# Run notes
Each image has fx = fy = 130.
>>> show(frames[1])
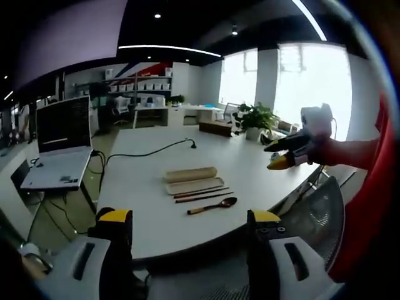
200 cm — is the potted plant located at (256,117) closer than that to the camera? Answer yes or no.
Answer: Yes.
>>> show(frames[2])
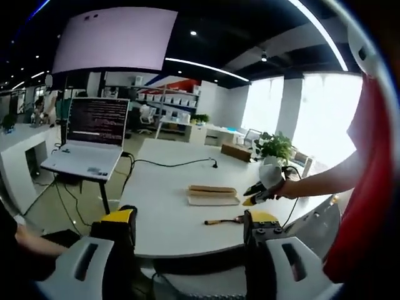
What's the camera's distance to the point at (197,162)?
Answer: 95.1 cm.
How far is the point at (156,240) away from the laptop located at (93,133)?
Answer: 54.2 cm.
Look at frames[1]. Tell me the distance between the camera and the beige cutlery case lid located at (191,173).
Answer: 58.3 cm.
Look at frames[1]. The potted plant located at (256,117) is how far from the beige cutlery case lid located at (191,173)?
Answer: 94.7 cm.
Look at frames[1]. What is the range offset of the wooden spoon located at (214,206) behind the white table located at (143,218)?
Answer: 8.2 cm.
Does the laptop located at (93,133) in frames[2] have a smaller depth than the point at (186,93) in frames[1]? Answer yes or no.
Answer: Yes.
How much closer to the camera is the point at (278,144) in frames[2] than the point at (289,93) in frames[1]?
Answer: 123.8 cm.
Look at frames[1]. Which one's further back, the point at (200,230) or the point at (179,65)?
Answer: The point at (179,65).
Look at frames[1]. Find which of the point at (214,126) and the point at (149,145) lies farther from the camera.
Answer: The point at (214,126).
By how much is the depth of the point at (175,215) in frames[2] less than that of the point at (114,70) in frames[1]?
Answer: 392.3 cm.
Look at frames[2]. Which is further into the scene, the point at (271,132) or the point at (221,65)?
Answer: The point at (221,65).
